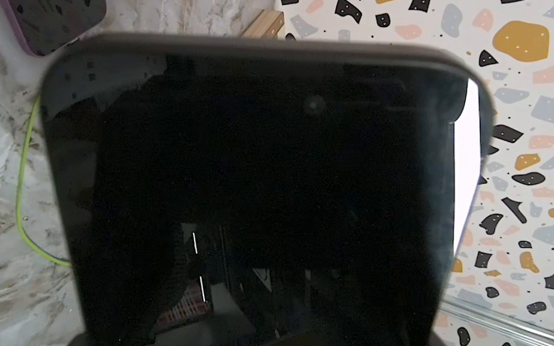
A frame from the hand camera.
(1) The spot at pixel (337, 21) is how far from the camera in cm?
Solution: The spot at pixel (337, 21) sits about 59.8 centimetres away.
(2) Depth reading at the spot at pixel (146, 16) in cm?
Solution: It's roughly 33.5 centimetres from the lens.
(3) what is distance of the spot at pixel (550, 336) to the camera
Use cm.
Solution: The depth is 92.7 centimetres.
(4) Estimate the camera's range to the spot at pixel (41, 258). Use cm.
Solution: It's 30.6 centimetres away.
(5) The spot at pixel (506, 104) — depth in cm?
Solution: 58.9 centimetres from the camera.
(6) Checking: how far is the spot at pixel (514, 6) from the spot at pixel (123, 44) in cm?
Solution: approx 56.1 centimetres
